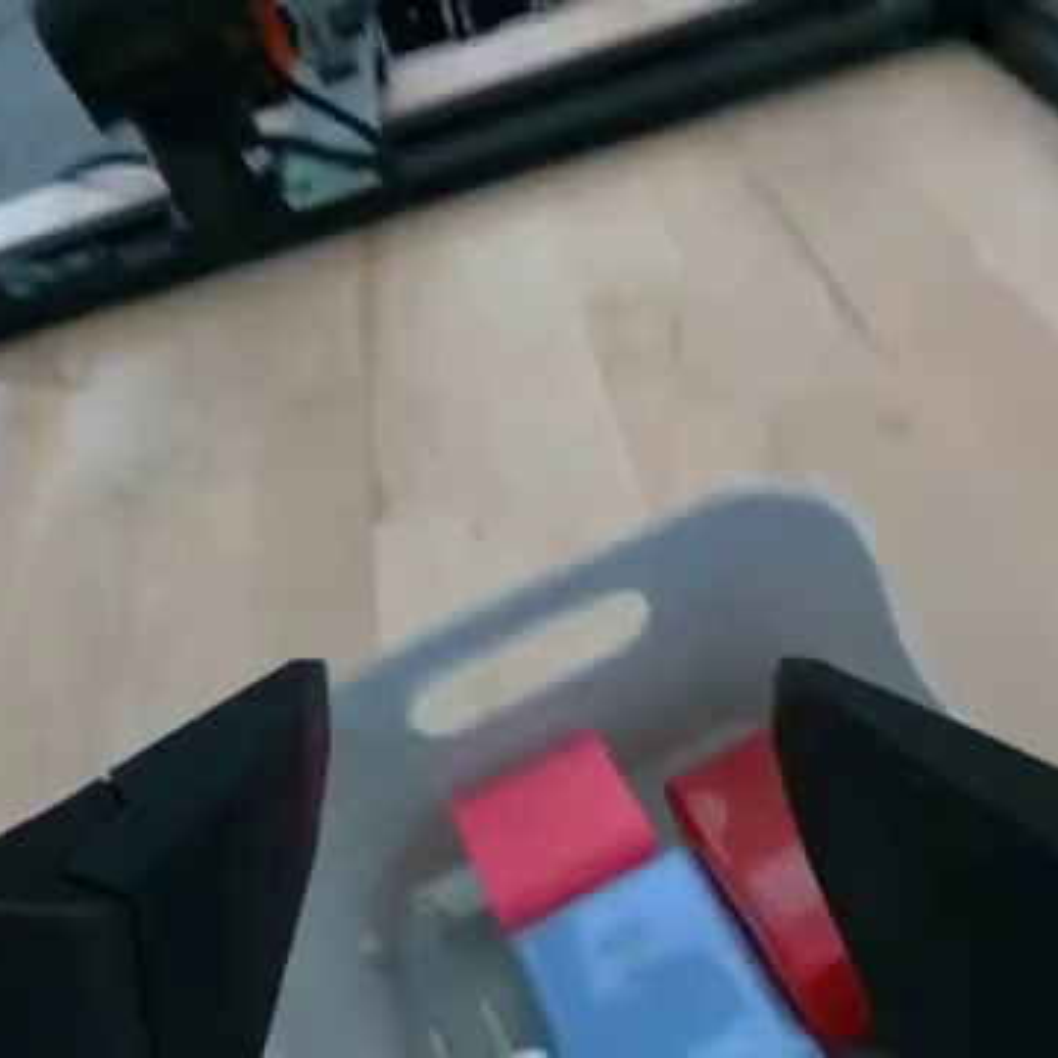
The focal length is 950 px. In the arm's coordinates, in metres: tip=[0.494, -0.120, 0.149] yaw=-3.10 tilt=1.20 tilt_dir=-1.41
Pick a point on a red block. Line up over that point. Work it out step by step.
Red block: at (553, 824)
Spot straight below the gripper: (668, 1034)
Error right in the picture ≈ -0.018 m
Error up in the picture ≈ 0.044 m
Picture right, in the arm's axes = (cos(yaw), sin(yaw)) = (cos(-3.10), sin(-3.10)) = (-0.999, -0.042)
Picture up, in the arm's axes = (-sin(yaw), cos(yaw)) = (0.042, -0.999)
Move = error right × picture right + error up × picture up = -0.018 × (-0.999, -0.042) + 0.044 × (0.042, -0.999) = (0.020, -0.043) m
Goal = tip + move = (0.494, -0.120) + (0.020, -0.043) = (0.514, -0.163) m
Distance to move = √(0.020² + (-0.043)²) = 0.047 m
Lined up before moving (within 0.02 m)? 0.047 ≥ 0.02, so no
